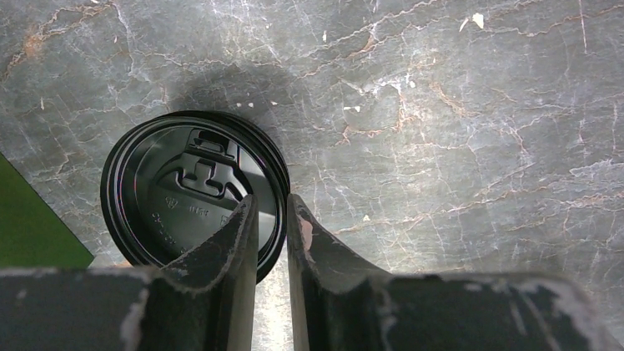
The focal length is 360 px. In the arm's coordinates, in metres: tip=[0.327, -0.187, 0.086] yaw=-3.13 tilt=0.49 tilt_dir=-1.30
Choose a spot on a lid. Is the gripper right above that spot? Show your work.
Lid: pixel (195, 159)
Where the gripper would land: (278, 177)
Gap right in the picture ≈ -0.040 m
Gap up in the picture ≈ 0.007 m
Picture right, in the arm's axes = (cos(yaw), sin(yaw)) = (cos(-3.13), sin(-3.13)) = (-1.000, -0.012)
Picture up, in the arm's axes = (-sin(yaw), cos(yaw)) = (0.012, -1.000)
Move = gap right × picture right + gap up × picture up = -0.040 × (-1.000, -0.012) + 0.007 × (0.012, -1.000) = (0.040, -0.007) m
New position = tip + move = (0.327, -0.187) + (0.040, -0.007) = (0.367, -0.194) m
Distance to move = √(0.040² + (-0.007)²) = 0.041 m
Lined up (within 0.02 m)? 0.041 ≥ 0.02, so no
